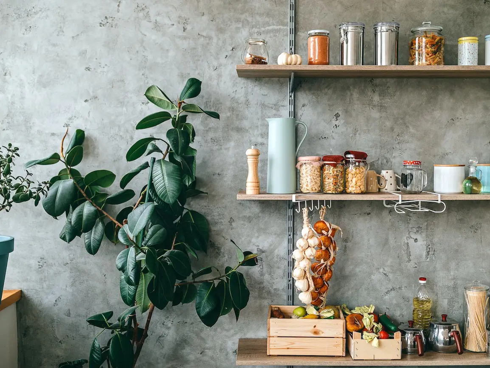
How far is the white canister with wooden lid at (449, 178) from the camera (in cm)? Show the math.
Edge pixels: (433, 178), (464, 178)
Real span ≈ 13.9 cm
Span in the image = 464 − 433 = 31 px
Focal length ≈ 460 px
Depth = focal length × real span / span in the image = 460 × 13.9 / 31 = 206.3 cm
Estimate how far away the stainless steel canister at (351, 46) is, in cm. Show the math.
Edge pixels: (351, 21), (351, 65)
Real span ≈ 18.8 cm
Span in the image = 65 − 21 = 44 px
Depth = focal length × real span / span in the image = 460 × 18.8 / 44 = 196.5 cm
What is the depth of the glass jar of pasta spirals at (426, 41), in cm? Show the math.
Edge pixels: (426, 21), (426, 65)
Real span ≈ 18.7 cm
Span in the image = 65 − 21 = 44 px
Depth = focal length × real span / span in the image = 460 × 18.7 / 44 = 195.5 cm
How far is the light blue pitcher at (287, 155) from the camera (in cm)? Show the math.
Edge pixels: (287, 117), (287, 193)
Real span ≈ 33.2 cm
Span in the image = 193 − 117 = 76 px
Depth = focal length × real span / span in the image = 460 × 33.2 / 76 = 200.9 cm
